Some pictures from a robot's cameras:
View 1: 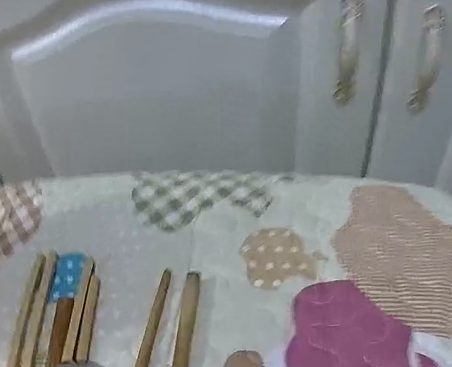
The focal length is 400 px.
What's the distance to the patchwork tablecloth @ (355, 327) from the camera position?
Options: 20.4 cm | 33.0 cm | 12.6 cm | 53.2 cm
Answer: 20.4 cm
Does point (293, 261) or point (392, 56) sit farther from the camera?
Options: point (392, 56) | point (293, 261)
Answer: point (392, 56)
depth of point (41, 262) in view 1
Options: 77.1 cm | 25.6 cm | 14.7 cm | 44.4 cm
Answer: 25.6 cm
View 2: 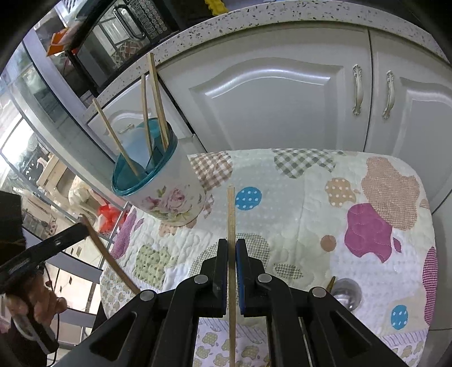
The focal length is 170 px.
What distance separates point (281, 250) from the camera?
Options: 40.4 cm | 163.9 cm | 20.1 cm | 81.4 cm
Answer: 20.1 cm
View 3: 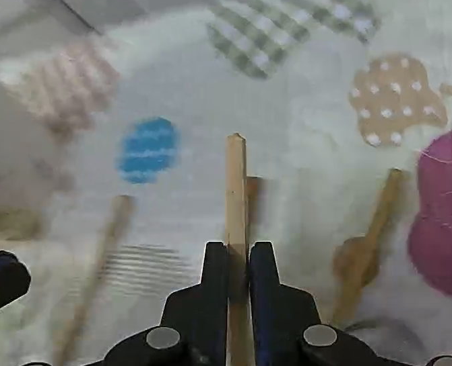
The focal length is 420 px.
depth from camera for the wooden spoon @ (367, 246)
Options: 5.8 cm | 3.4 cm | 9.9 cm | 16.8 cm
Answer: 16.8 cm
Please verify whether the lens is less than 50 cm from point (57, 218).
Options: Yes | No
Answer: Yes
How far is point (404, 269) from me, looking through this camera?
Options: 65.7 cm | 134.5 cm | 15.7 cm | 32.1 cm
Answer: 15.7 cm
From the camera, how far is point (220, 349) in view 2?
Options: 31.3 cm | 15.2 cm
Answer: 15.2 cm
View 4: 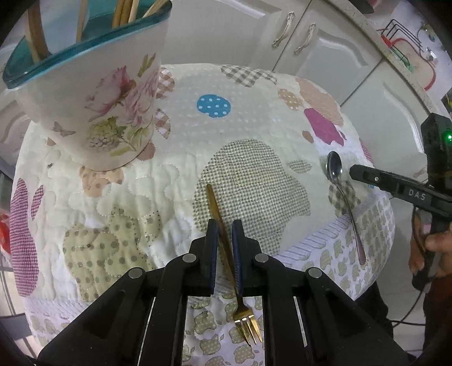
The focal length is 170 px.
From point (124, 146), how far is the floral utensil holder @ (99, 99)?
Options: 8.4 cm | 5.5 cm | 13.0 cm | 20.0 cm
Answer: 5.5 cm
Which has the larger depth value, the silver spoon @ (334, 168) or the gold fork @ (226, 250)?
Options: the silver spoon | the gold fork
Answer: the silver spoon
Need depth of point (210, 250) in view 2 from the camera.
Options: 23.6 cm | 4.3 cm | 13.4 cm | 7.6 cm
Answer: 23.6 cm
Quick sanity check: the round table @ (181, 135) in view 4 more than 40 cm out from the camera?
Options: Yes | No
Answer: No
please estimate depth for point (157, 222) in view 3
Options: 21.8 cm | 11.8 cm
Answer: 21.8 cm
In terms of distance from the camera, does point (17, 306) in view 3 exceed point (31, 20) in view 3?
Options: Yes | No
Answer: No
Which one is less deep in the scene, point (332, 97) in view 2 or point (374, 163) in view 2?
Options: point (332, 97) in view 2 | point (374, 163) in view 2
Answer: point (374, 163) in view 2
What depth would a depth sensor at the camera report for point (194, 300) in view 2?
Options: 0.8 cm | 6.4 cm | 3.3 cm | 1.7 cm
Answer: 6.4 cm
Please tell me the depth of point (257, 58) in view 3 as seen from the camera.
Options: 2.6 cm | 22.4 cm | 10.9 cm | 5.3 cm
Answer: 22.4 cm
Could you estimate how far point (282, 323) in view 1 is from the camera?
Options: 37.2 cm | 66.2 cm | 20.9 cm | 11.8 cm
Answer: 20.9 cm
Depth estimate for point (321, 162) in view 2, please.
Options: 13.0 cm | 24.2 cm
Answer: 24.2 cm
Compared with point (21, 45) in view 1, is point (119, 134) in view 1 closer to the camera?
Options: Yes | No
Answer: No
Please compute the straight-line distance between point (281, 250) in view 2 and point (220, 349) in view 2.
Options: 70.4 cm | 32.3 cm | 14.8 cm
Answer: 14.8 cm
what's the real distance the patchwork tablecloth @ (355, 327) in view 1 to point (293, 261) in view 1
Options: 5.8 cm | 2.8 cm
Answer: 5.8 cm
